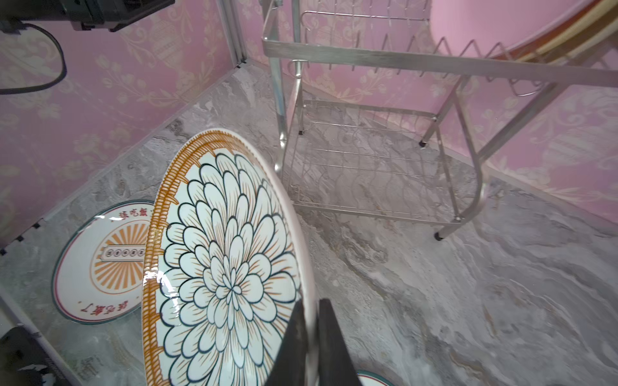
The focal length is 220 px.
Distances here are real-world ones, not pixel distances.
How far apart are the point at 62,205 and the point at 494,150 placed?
800 millimetres

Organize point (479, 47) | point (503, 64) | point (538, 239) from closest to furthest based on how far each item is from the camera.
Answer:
point (503, 64) → point (479, 47) → point (538, 239)

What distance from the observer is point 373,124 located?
0.585 metres

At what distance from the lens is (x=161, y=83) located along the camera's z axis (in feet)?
1.894

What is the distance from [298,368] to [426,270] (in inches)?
16.58

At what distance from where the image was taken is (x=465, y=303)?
38.2 cm

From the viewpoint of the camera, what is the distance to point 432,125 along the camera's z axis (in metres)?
0.504

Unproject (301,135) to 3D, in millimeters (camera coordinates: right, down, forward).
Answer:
(-24, -126, 557)

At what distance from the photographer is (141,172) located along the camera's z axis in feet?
1.609

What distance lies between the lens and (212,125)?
22.21 inches

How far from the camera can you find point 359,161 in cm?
52.2

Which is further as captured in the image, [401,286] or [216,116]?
[216,116]

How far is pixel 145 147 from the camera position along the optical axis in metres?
0.524

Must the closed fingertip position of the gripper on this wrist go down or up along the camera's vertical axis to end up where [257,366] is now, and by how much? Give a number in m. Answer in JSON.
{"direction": "down", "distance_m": 0.051}

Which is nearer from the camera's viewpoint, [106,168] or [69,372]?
[69,372]

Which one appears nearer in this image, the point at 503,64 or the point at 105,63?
the point at 503,64

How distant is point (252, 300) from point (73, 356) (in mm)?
410

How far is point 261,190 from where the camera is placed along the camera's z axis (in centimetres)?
13.6

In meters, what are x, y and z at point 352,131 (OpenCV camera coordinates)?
(0.110, -0.140, 0.569)

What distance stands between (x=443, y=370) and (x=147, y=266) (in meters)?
0.429

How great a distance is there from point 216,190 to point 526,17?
292 millimetres

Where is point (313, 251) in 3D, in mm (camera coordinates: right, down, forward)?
(6, 113, 417)

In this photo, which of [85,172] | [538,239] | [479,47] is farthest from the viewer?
[85,172]

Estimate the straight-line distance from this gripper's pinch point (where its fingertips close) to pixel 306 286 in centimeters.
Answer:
2.1

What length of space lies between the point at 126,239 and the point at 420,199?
0.599 m

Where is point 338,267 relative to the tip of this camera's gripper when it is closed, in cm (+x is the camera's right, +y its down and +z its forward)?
(5.2, 8.8, 30.9)

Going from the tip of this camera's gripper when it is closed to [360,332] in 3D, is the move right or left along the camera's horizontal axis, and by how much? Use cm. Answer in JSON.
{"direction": "right", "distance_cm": 8.2}
